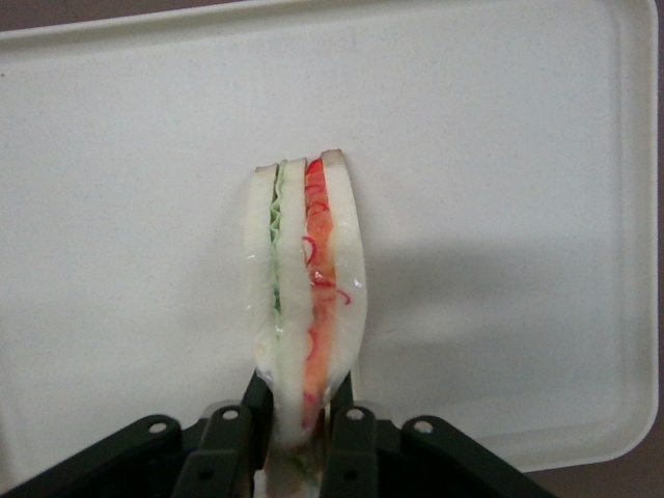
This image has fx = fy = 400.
depth of the point at (576, 182): 216 millimeters
foreground pick, the point at (308, 473) vs the point at (610, 180): the point at (308, 473)
deeper object, the point at (459, 97) vs the sandwich located at (307, 280): the point at (459, 97)
the point at (359, 272) camera range: 153 millimeters
the point at (610, 180) to the sandwich located at (307, 280) dist: 180 millimeters
shallower of the point at (632, 72) and the point at (448, 454): the point at (448, 454)
